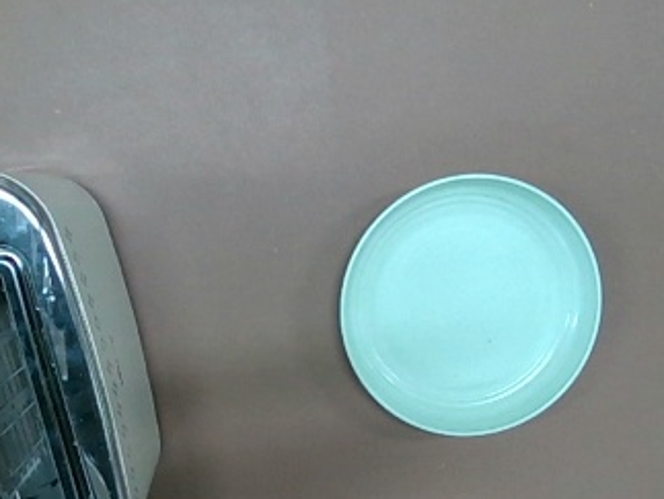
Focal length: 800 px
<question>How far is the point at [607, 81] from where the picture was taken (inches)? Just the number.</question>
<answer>24.6</answer>
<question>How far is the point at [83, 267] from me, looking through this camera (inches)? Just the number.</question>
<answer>17.8</answer>
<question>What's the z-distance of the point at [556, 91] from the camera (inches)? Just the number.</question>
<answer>24.5</answer>
